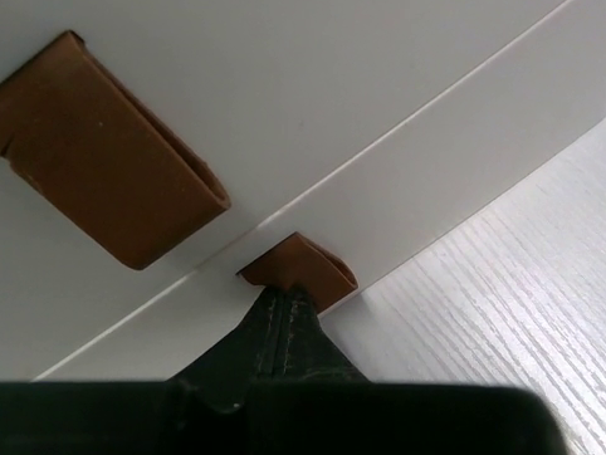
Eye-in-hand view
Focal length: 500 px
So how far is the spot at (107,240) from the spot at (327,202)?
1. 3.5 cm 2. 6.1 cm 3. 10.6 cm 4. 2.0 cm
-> 2
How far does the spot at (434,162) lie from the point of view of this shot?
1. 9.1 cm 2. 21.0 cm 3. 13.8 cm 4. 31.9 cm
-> 3
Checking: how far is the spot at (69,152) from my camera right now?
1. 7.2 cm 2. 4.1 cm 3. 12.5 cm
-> 1
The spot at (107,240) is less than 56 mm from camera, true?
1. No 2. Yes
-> 1
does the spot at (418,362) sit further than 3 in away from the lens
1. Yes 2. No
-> 1
